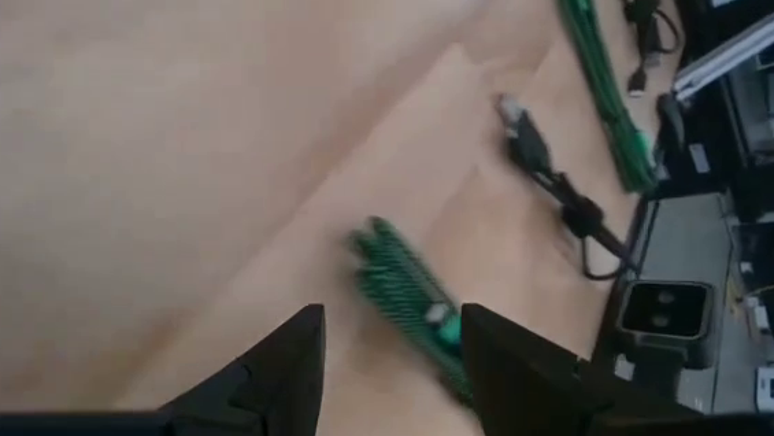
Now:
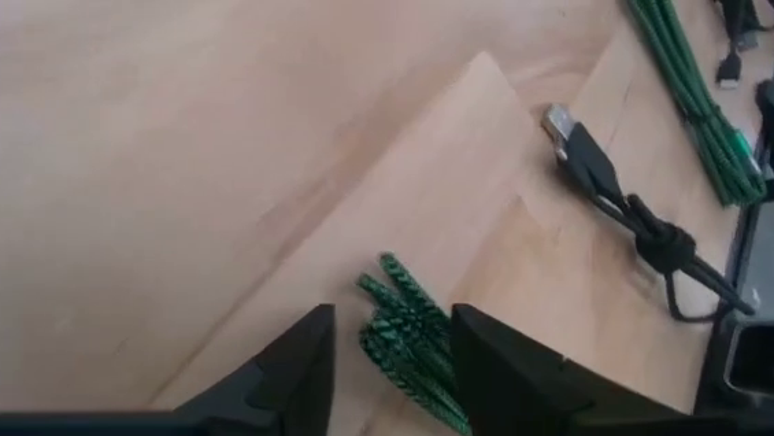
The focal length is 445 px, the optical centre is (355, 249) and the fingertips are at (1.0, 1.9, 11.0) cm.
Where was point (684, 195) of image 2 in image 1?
[598, 181]
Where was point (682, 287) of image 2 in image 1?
[592, 251]
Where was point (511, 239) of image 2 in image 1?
[468, 202]
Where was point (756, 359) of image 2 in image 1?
[640, 308]
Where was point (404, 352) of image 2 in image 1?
[392, 289]
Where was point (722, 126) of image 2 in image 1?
[629, 126]
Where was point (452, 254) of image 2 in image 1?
[424, 211]
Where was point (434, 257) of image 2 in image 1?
[410, 213]
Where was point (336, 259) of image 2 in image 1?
[329, 220]
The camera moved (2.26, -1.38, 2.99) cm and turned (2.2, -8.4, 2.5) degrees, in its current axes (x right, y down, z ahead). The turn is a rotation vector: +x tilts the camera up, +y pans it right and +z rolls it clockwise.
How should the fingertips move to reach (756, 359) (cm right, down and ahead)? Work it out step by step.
Same point in image 1: (640, 308)
Lens distortion: small
Corrected for the turn = (640, 308) rotated by (-2.2, 8.4, -2.5) degrees = (748, 318)
Disparity in y = 318 - 359 = -41 px
Pixels from centre = 318 - 249 = 69 px
Depth = (focal length * move down - pixels from centre * move ahead) / disparity = (445 * (-1.38) - 69 * 2.99) / (-41) = (-614.1 - 206.31) / (-41) = -820.41 / (-41) = 20.0 cm
Right of the camera: about 18.3 cm
Down from the camera: about 5.0 cm
Offset = (right, down, depth) - fingertips = (18.3, 5.0, 20.0) - (1.0, 1.9, 11.0) = (17.3, 3.1, 9.0) cm
Between the fingers? no
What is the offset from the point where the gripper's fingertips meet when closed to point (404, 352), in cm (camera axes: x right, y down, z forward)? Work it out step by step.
Same point in image 1: (392, 289)
Lens distortion: small
Corrected for the turn = (392, 289) rotated by (-2.2, 8.4, -2.5) degrees = (461, 304)
Disparity in x = 461 - 404 = 57 px
Pixels from centre = 461 - 355 = 106 px
Depth = (focal length * move right - pixels from centre * move ahead) / disparity = (445 * 2.26 - 106 * 2.99) / 57 = (1005.7 - 316.94) / 57 = 688.76 / 57 = 12.1 cm
Right of the camera = (x - centre x) * depth / focal length = (404 - 355) * 12.1 / 445 = 1.3 cm
Down from the camera = (y - centre y) * depth / focal length = (352 - 249) * 12.1 / 445 = 2.8 cm
Offset = (right, down, depth) - fingertips = (1.3, 2.8, 12.1) - (1.0, 1.9, 11.0) = (0.3, 0.9, 1.1) cm
Between the fingers? maybe
